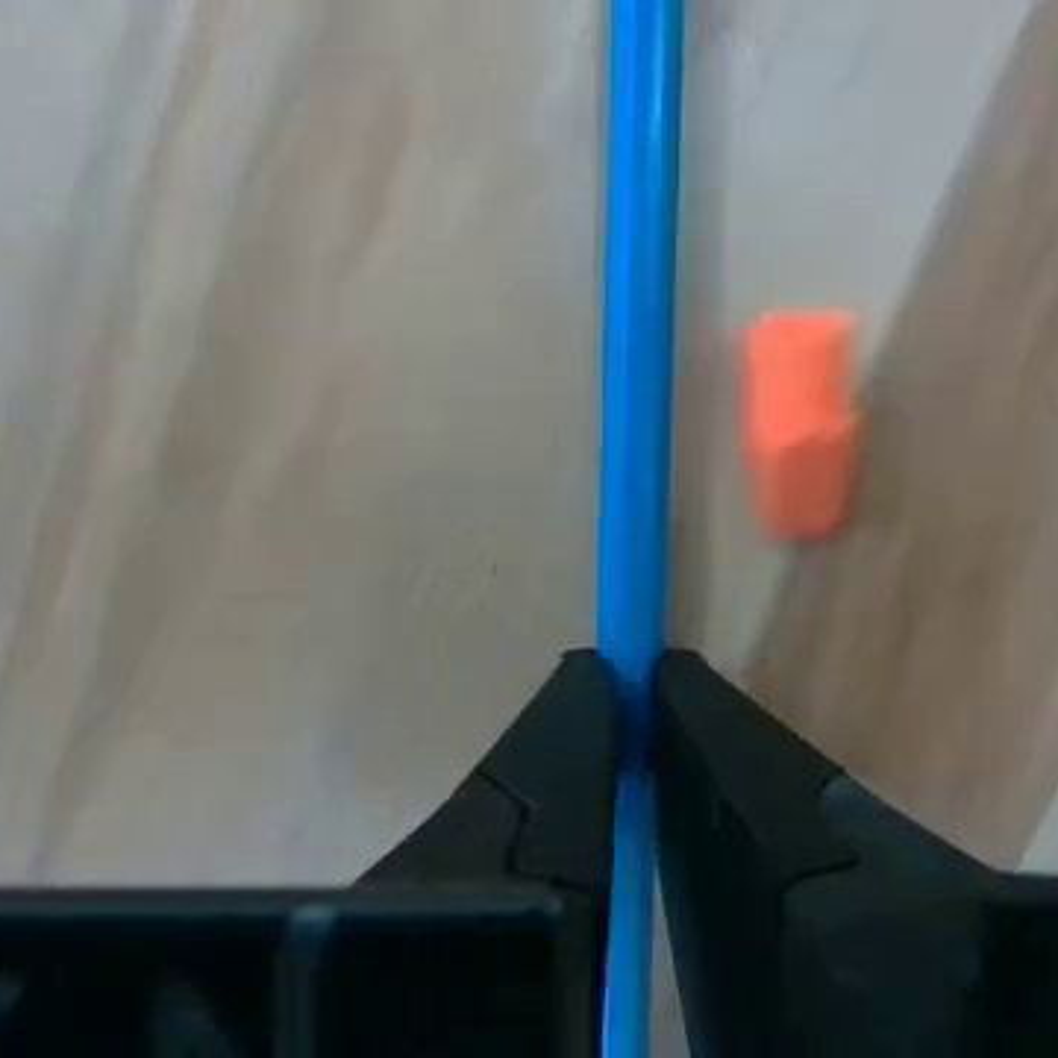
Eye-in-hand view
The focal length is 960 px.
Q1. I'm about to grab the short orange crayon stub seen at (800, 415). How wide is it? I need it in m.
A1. 0.014 m

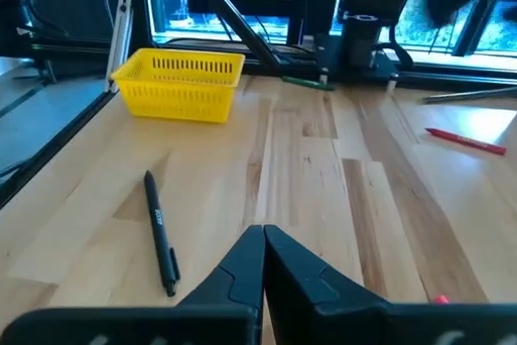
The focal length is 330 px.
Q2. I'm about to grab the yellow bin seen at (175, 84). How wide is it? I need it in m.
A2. 0.145 m

